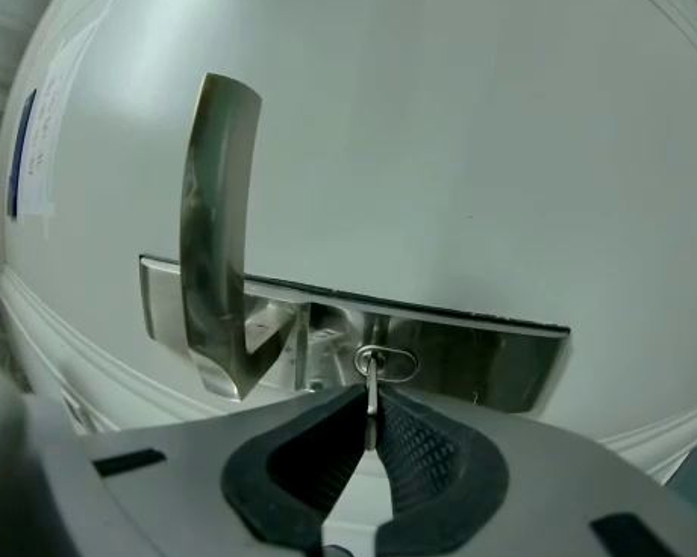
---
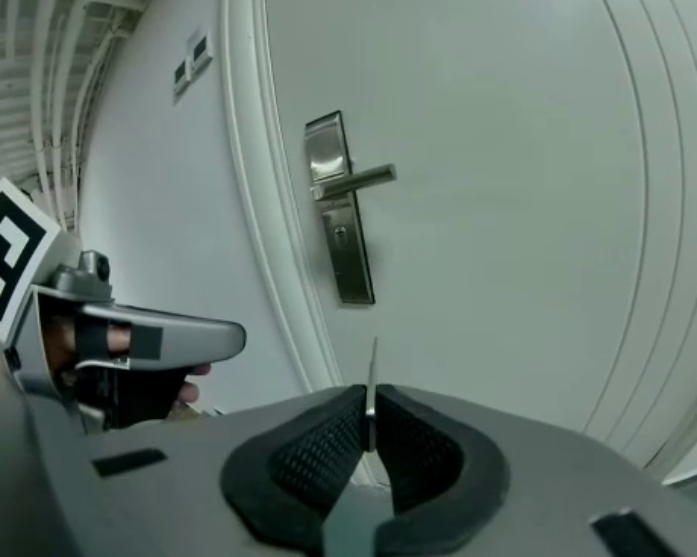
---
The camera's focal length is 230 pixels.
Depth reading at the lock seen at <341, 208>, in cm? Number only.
36.4
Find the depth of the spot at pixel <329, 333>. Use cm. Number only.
49.5
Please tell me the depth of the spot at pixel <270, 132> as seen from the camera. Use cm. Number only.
38.6
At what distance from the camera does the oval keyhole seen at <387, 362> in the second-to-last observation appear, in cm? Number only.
13.6
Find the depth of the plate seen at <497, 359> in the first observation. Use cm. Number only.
12.1
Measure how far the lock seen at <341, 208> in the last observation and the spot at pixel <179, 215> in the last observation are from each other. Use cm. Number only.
61.3
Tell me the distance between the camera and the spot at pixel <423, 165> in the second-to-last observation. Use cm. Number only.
11.3
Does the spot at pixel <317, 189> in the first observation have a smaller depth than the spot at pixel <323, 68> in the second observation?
yes
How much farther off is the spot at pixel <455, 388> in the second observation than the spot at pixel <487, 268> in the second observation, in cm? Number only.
9.2
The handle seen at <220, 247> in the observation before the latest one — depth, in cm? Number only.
7.7
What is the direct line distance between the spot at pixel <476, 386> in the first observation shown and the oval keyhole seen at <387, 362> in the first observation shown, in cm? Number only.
6.2
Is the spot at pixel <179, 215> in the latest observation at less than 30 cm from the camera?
no
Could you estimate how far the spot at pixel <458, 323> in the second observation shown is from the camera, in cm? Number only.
34.6
